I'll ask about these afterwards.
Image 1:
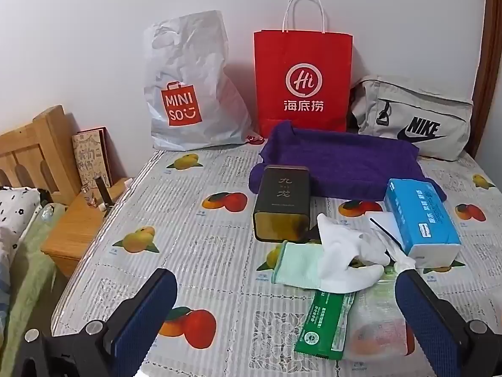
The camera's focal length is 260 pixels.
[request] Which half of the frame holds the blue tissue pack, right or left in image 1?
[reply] right
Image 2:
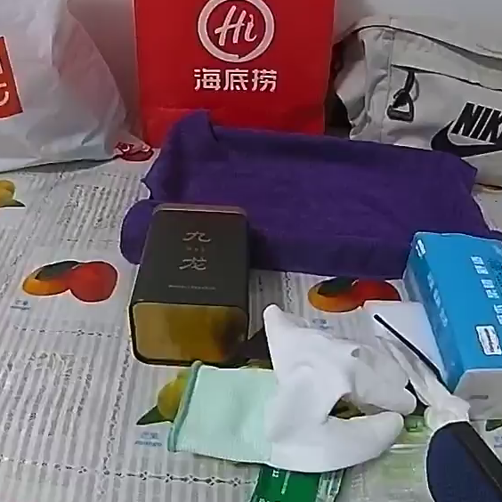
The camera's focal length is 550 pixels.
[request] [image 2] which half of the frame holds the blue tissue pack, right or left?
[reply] right
